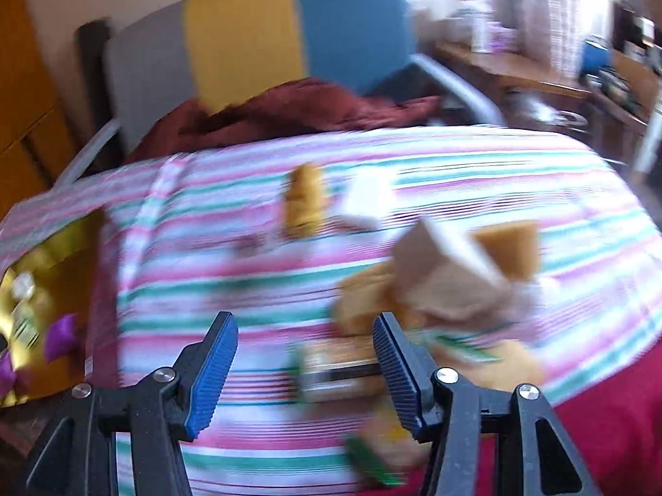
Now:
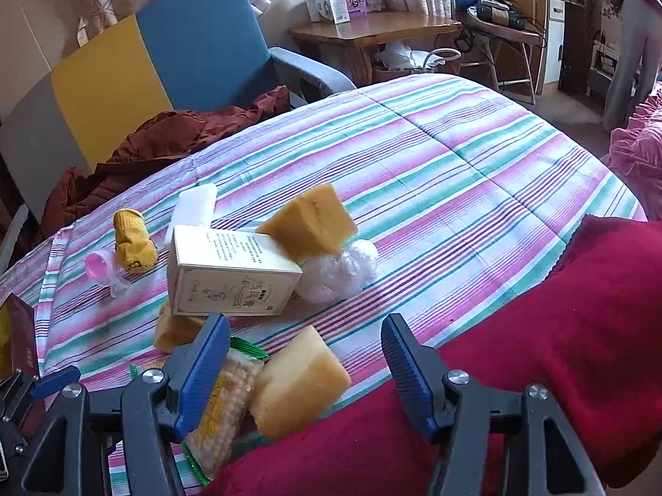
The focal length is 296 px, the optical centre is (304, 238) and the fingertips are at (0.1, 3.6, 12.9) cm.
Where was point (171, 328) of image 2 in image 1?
[376, 309]
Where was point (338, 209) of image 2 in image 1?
[535, 246]
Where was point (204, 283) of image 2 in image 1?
[453, 278]
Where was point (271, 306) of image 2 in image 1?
[466, 313]
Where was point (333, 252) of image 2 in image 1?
[526, 280]
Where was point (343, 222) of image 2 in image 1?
[536, 257]
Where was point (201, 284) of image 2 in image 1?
[450, 278]
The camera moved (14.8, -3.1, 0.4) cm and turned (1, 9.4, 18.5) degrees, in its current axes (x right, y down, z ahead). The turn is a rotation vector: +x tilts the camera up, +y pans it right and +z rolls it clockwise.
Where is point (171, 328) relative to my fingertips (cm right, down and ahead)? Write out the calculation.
Same point in image 1: (376, 309)
Lens distortion: too large to triangulate
Estimated depth ≈ 22.2 cm
Right of the camera ≈ -11.2 cm
Down from the camera ≈ 7.5 cm
Offset = (right, down, depth) − fingertips = (-11.2, 7.5, 22.2) − (0.1, 3.6, 12.9) = (-11.3, 3.9, 9.3) cm
Between the fingers? no
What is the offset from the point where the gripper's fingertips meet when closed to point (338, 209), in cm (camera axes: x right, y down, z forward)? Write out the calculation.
Same point in image 1: (535, 246)
Lens distortion: too large to triangulate
Estimated depth ≈ 24.3 cm
Right of the camera = (x − centre x) × depth ÷ focal length = (338 − 304) × 24.3 ÷ 296 = 2.8 cm
Down from the camera = (y − centre y) × depth ÷ focal length = (209 − 238) × 24.3 ÷ 296 = -2.4 cm
Offset = (right, down, depth) − fingertips = (2.8, -2.4, 24.3) − (0.1, 3.6, 12.9) = (2.7, -6.0, 11.4) cm
Between the fingers? no
